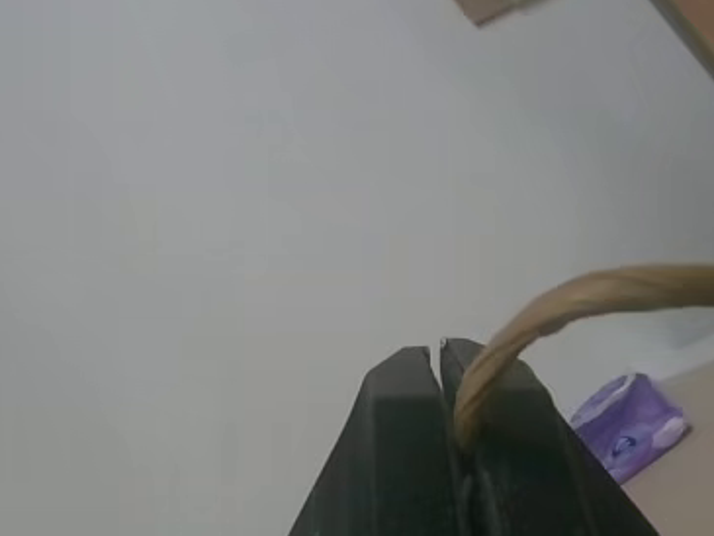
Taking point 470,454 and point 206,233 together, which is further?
point 206,233

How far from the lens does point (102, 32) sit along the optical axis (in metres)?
0.873

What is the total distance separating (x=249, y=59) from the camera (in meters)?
0.911

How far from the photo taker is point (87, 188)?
2.680 feet

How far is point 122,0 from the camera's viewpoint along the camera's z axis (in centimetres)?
89.1

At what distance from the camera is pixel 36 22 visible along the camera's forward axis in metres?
0.860

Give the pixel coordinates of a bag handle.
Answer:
(683, 286)

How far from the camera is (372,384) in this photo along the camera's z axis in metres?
0.075

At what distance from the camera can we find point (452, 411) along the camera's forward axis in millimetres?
71

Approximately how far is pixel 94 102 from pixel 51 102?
0.144 feet

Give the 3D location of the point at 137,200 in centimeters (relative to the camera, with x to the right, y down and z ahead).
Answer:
(-22.9, -7.0, 82.3)

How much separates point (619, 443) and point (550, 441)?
0.703 meters

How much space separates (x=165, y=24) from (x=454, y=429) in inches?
35.56

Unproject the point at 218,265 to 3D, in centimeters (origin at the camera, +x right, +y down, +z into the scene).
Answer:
(-14.5, -0.3, 82.0)

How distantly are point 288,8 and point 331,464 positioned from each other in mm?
948

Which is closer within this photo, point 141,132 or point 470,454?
point 470,454

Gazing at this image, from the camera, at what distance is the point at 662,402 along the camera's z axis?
2.362ft
